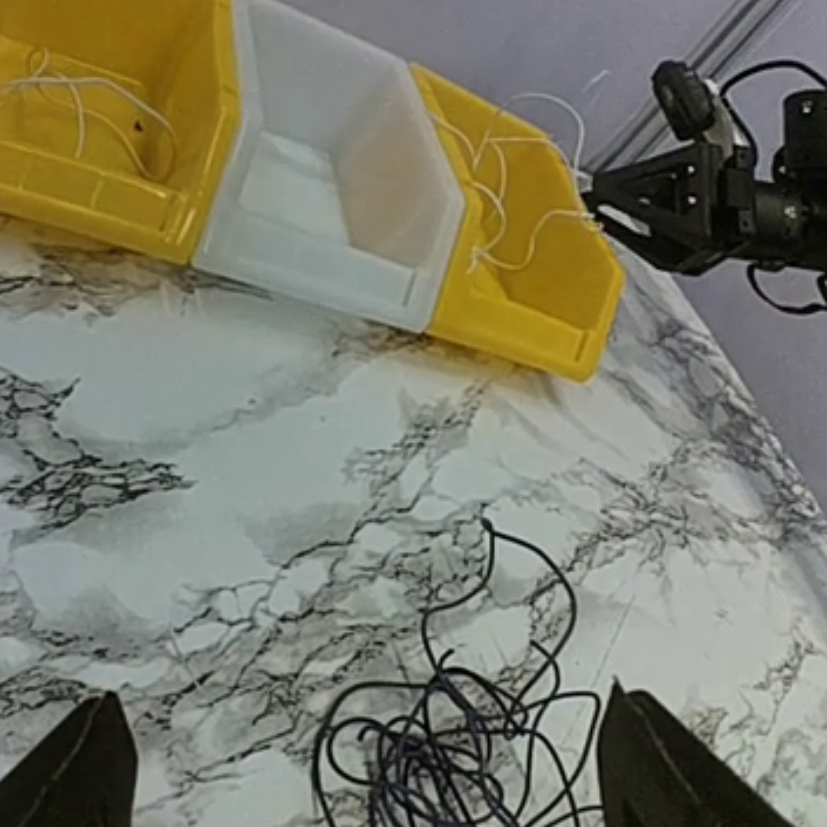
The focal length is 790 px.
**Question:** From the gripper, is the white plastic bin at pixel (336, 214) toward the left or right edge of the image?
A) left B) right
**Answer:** A

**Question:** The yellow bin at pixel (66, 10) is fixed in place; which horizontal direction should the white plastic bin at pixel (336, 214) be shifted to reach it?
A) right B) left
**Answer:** B

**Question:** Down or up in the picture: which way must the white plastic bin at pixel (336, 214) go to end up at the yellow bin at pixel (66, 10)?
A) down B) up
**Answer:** B

